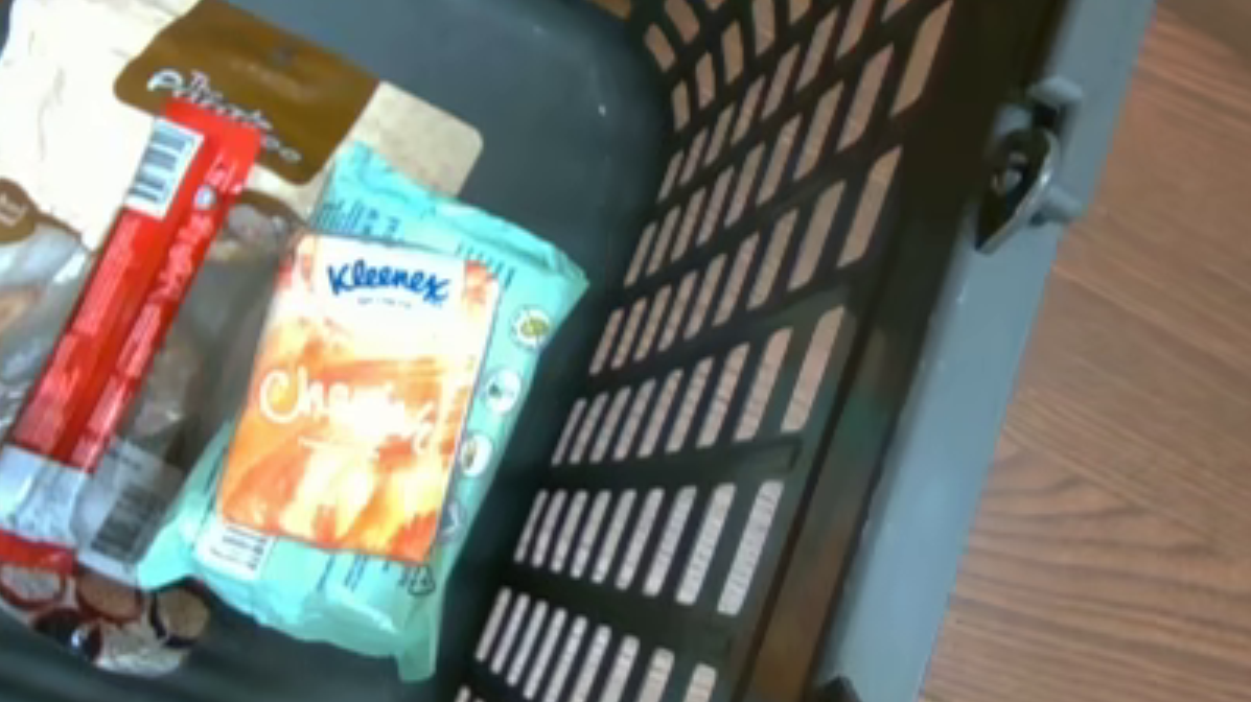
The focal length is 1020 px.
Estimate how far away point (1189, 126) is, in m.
0.527
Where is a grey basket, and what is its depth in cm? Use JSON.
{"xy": [785, 76], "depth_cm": 30.3}
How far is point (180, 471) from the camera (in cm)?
33.1
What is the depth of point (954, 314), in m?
0.166
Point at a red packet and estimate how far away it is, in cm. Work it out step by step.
Position in the image: (199, 155)
Edges: (10, 560), (209, 110)
Apparent span = sqrt((209 - 10)^2 + (560 - 110)^2) = 492 px
Actual span ≈ 15.6 cm
Distance from the camera = focal length * actual span / apparent span = 1020 * 15.6 / 492 = 32.3 cm
